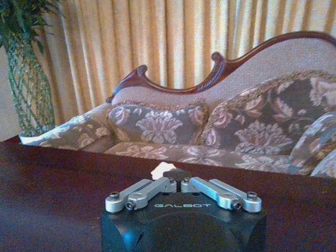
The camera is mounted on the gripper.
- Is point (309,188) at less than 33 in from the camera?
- Yes
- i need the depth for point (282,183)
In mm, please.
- 355 mm
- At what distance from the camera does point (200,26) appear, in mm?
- 1844 mm
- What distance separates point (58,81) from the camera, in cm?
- 242.2 cm
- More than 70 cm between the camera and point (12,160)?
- No
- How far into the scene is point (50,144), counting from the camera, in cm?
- 105.7 cm
